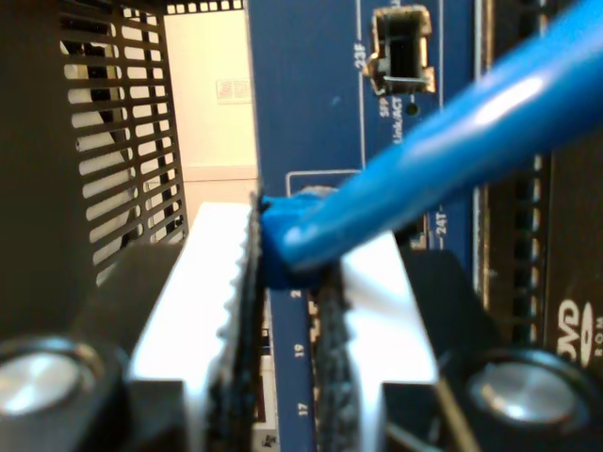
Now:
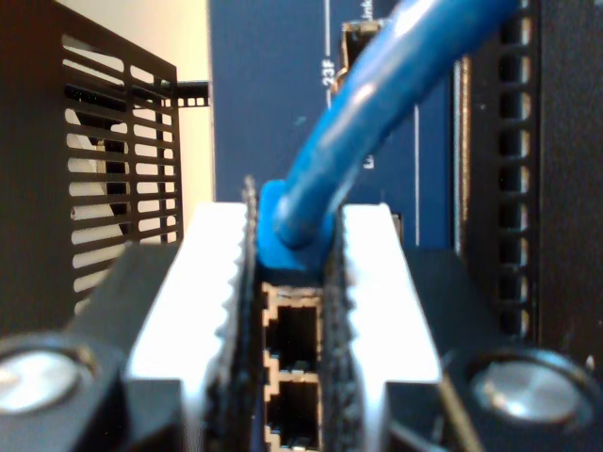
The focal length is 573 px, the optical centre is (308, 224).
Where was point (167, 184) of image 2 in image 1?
[160, 104]
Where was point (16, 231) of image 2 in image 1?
[28, 168]
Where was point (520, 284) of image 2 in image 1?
[531, 246]
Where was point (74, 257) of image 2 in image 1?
[84, 186]
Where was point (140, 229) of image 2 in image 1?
[140, 153]
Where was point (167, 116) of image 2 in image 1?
[155, 33]
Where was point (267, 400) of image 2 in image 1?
[311, 342]
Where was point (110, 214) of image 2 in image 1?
[111, 141]
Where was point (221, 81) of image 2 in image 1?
[261, 65]
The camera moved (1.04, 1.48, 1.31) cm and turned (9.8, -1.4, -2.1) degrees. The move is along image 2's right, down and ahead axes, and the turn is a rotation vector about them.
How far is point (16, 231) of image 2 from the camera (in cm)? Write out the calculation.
In image 1: (28, 168)
Lens distortion: small
With the camera's turn undone = (28, 168) rotated by (-9.8, 1.4, 2.1) degrees = (47, 256)
Parallax in x = 47 - 16 = 31 px
Pixels from centre = 47 - 308 = -261 px
Depth = (focal length * move right - pixels from centre * move ahead) / parallax = (573 * 1.04 - (-261) * 1.31) / 31 = (595.92 - (-341.91)) / 31 = 937.83 / 31 = 30.3 cm
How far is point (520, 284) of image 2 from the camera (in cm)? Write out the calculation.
In image 1: (531, 246)
Lens distortion: small
With the camera's turn undone = (531, 246) rotated by (-9.8, 1.4, 2.1) degrees = (550, 355)
Parallax in y = 355 - 284 = 71 px
Pixels from centre = 355 - 224 = 131 px
Depth = (focal length * move down - pixels from centre * move ahead) / parallax = (573 * 1.48 - 131 * 1.31) / 71 = (848.04 - 171.61) / 71 = 676.43 / 71 = 9.5 cm
